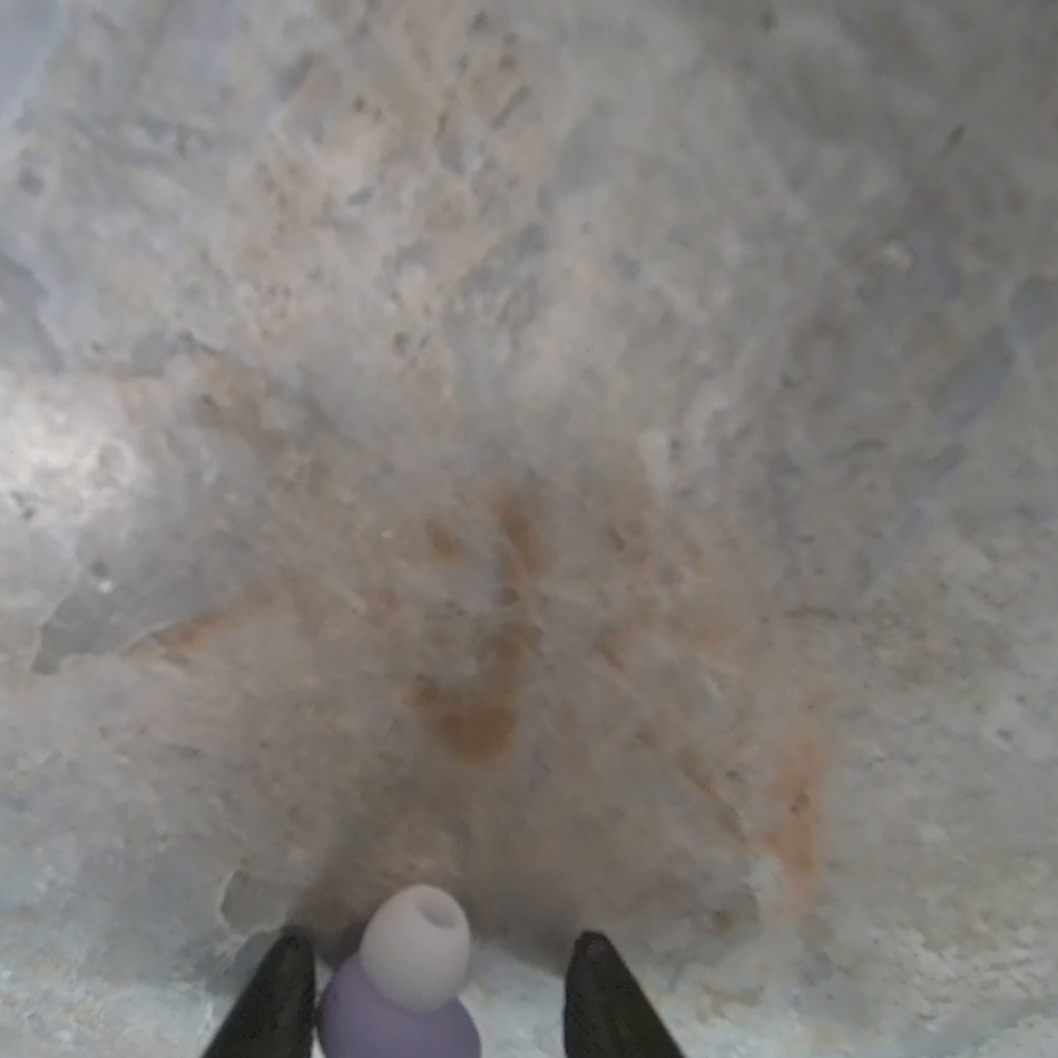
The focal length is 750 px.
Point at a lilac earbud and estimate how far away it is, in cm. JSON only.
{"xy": [394, 1026], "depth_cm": 8.9}
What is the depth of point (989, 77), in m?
0.059
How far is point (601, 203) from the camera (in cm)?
6.1
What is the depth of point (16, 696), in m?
0.077
